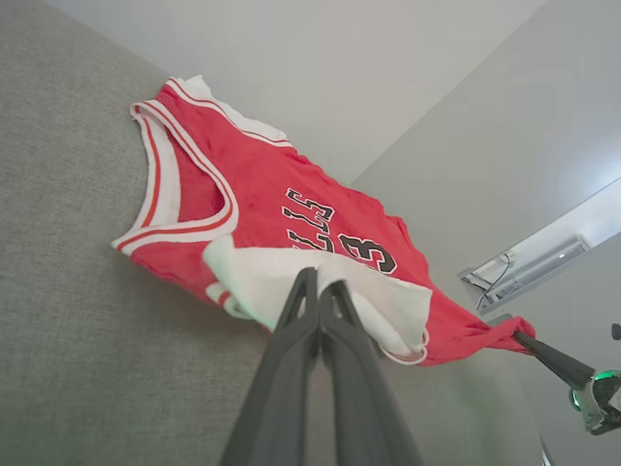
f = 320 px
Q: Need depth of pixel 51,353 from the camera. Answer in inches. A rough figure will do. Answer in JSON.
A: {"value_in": 6}
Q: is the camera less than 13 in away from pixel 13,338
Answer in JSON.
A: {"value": true}
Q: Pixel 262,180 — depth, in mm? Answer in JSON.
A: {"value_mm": 338}
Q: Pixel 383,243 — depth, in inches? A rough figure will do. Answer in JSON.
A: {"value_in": 18}
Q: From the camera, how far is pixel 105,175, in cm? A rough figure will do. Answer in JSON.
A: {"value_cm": 21}
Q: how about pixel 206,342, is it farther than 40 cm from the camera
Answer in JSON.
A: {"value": false}
